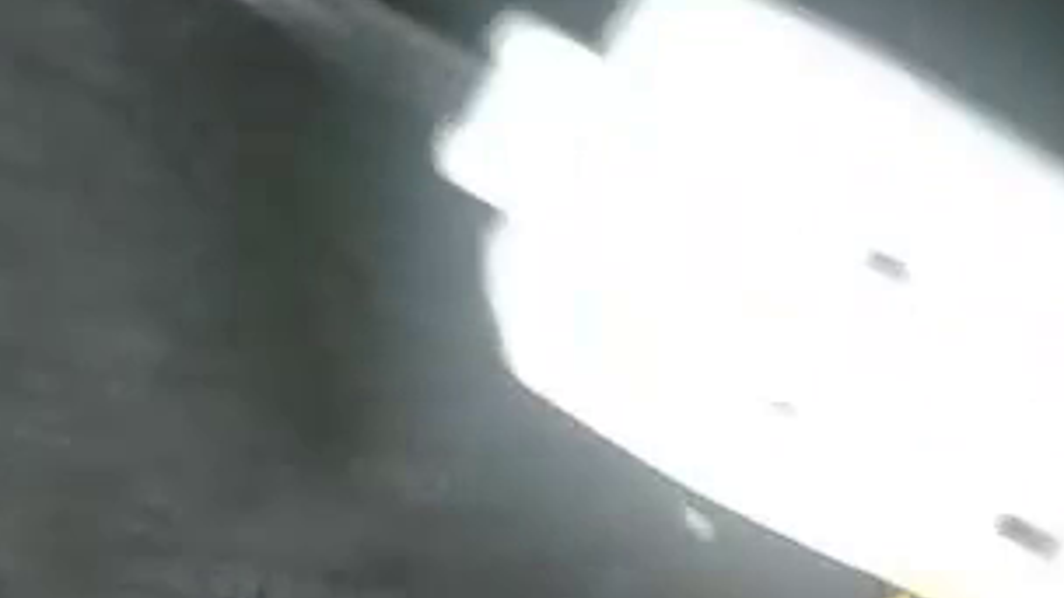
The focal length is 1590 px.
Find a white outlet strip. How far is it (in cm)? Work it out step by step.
Pixel: (838, 302)
Opposite edges: (712, 497), (955, 101)
Apparent span = sqrt((955 - 712)^2 + (497 - 101)^2) = 465 px
True span: about 3.5 cm
Depth = focal length * true span / apparent span = 1590 * 3.5 / 465 = 12.0 cm
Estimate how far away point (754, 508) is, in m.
0.130
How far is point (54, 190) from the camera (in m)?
0.121
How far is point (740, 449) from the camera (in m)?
0.126
